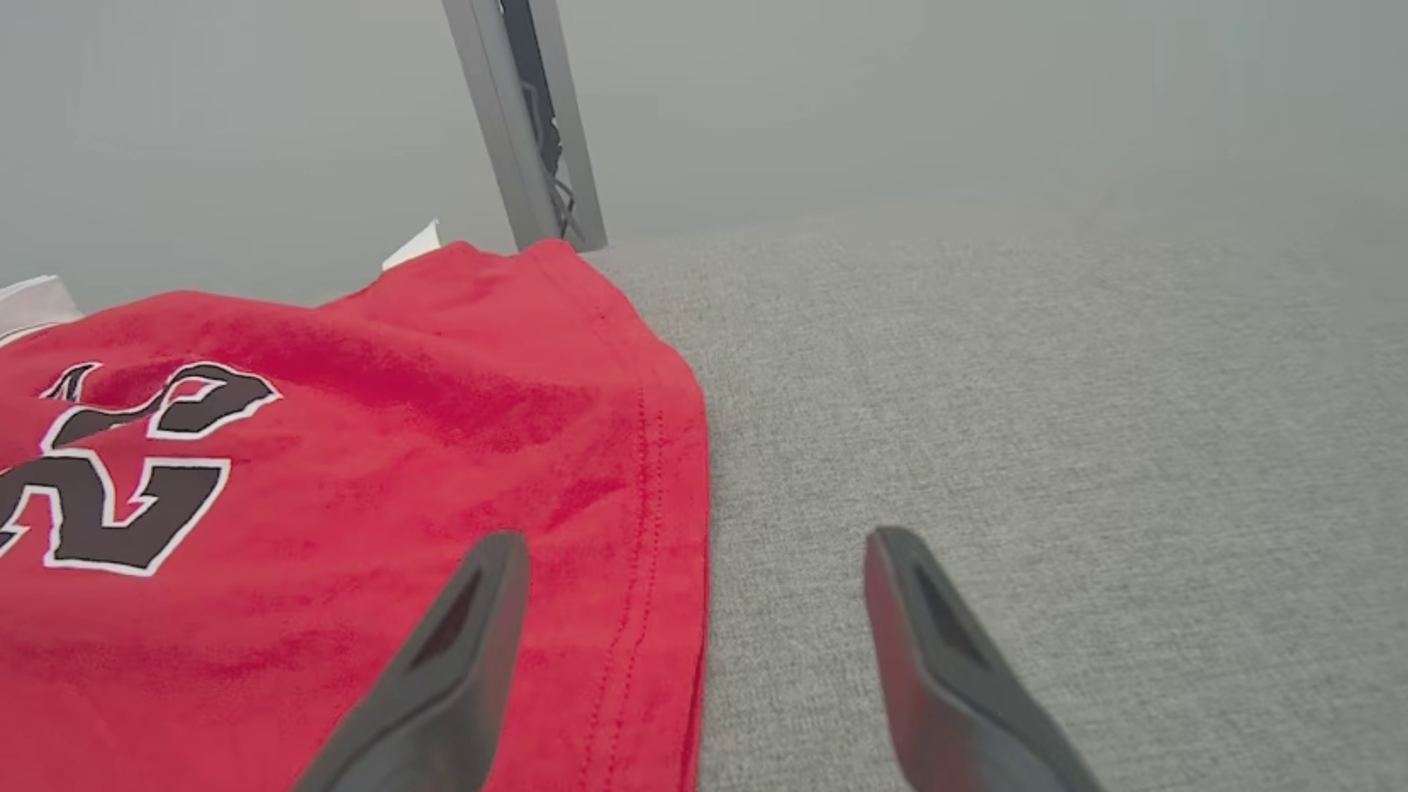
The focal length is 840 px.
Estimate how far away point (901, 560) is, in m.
0.096
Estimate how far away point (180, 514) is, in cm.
22.2
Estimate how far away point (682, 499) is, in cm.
19.8
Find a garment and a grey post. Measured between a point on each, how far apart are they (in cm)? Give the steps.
Garment: pixel (162, 601), depth ≈ 19.1 cm
Grey post: pixel (499, 22), depth ≈ 56.6 cm
Offset in the image plane ≈ 33.9 cm
Depth offset = 56.6 - 19.1 = 37.5 cm
Straight-line distance = sqrt(offset in the image plane^2 + depth offset^2) = sqrt(33.9^2 + 37.5^2) = 50.6 cm
